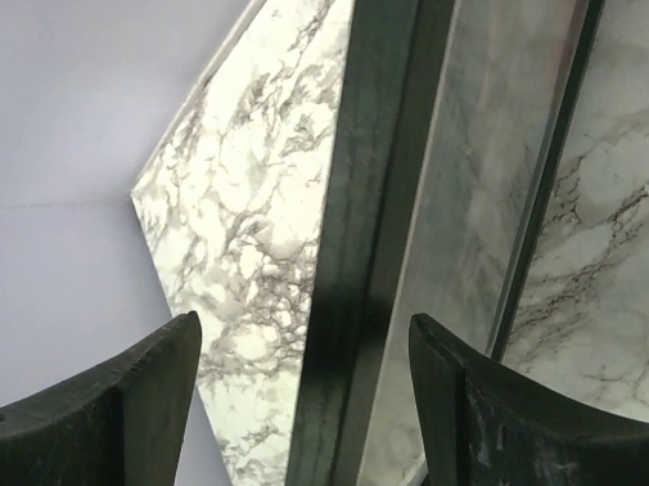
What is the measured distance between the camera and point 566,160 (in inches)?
15.38

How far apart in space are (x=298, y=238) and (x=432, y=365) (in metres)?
0.506

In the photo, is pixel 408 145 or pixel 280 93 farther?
pixel 280 93

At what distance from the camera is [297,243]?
0.623m

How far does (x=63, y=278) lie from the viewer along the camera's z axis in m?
0.849

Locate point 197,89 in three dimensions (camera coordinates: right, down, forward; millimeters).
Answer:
(-184, -221, 733)

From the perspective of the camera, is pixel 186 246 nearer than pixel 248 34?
No

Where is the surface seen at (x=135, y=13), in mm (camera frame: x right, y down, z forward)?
(-217, -263, 582)

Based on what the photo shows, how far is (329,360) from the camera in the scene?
131 mm

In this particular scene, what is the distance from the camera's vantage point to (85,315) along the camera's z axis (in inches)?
33.19

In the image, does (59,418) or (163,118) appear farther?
(163,118)

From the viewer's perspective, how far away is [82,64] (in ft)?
2.043

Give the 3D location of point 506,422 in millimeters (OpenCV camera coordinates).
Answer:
(27, 26, 72)

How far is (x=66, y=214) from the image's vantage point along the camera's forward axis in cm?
90.2

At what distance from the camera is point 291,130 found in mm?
605

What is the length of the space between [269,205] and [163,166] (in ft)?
0.896

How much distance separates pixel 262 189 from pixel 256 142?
0.201 feet

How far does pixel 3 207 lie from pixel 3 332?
0.218 meters

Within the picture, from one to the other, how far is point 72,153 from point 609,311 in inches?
29.79

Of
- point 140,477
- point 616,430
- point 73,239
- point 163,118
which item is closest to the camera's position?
point 616,430

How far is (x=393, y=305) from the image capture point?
0.134 m

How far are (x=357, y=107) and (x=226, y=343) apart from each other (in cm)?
68.7

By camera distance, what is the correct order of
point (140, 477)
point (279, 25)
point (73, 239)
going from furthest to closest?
point (73, 239), point (279, 25), point (140, 477)
